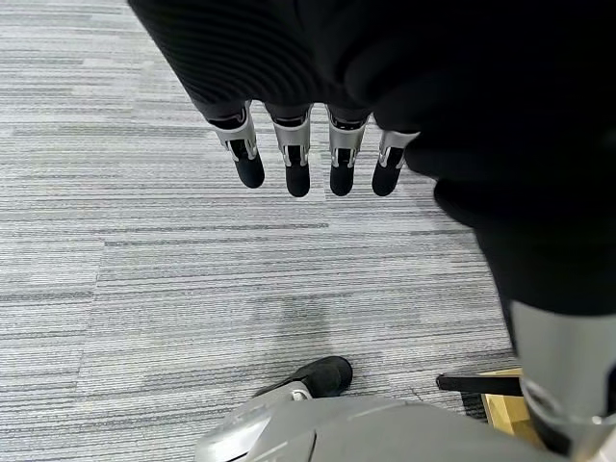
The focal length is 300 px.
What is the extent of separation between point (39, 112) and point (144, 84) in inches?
9.76

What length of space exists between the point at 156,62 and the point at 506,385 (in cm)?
107.1

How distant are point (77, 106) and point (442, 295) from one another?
3.193 feet

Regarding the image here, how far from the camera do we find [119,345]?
21.47 inches

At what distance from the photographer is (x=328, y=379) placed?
20.52 inches

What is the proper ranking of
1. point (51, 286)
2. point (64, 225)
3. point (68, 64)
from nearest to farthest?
point (51, 286)
point (64, 225)
point (68, 64)

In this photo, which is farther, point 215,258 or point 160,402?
point 215,258

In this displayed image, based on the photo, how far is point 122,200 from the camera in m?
0.654

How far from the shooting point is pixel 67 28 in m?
0.835

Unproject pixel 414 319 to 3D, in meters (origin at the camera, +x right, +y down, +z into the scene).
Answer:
(0.210, 0.150, 0.635)

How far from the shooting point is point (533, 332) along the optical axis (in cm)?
7.8

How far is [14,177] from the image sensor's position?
2.111 feet

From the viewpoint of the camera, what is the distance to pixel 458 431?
119 millimetres

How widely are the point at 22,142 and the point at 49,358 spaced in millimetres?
500

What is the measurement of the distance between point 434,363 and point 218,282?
0.464m

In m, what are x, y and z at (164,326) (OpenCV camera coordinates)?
(-0.282, 0.147, 0.566)

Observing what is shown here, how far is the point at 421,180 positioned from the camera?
0.781 m

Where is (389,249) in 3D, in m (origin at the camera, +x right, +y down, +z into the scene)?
(0.171, 0.004, 0.692)

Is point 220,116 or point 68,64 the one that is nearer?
point 220,116

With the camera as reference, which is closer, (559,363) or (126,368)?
(559,363)

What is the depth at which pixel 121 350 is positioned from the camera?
1.778ft

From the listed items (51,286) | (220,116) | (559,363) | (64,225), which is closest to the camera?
(559,363)

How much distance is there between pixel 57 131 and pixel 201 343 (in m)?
0.610
